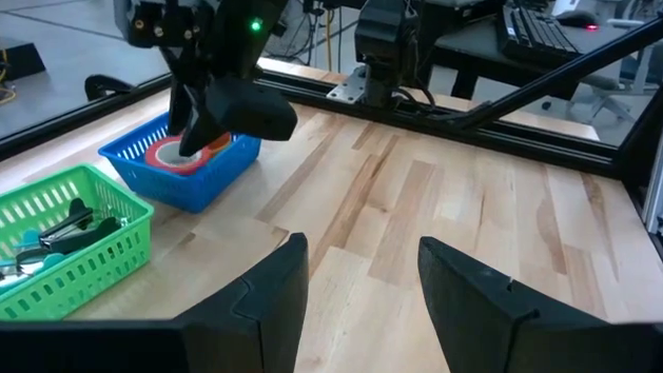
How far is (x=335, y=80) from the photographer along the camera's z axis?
65.1cm

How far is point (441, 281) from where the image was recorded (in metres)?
0.088

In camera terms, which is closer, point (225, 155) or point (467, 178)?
point (225, 155)

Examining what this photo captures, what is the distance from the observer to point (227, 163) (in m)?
0.371

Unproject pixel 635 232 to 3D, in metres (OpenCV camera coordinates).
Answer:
(0.346, 0.052, 0.382)

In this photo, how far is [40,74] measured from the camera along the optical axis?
94.61 inches

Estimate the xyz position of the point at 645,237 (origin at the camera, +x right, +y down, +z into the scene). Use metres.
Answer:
(0.352, 0.057, 0.375)

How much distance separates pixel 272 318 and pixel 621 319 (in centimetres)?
35.9

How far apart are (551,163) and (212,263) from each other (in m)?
0.469

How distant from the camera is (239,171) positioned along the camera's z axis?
409 mm

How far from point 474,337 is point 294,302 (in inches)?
1.63

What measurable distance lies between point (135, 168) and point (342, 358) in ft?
0.842

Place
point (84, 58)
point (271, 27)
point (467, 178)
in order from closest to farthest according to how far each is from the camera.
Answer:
1. point (271, 27)
2. point (467, 178)
3. point (84, 58)

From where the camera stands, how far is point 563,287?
0.316 metres

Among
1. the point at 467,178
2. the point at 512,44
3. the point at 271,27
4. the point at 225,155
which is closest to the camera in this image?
the point at 271,27

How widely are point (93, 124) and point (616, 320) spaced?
0.649 meters

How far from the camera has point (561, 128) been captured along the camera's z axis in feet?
1.885

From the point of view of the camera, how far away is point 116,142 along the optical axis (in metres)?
0.347

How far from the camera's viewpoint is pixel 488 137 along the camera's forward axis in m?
0.496

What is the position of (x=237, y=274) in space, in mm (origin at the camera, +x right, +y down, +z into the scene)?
(-84, 79, 304)

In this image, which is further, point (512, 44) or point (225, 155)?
point (512, 44)

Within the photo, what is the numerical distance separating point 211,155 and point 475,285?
340mm
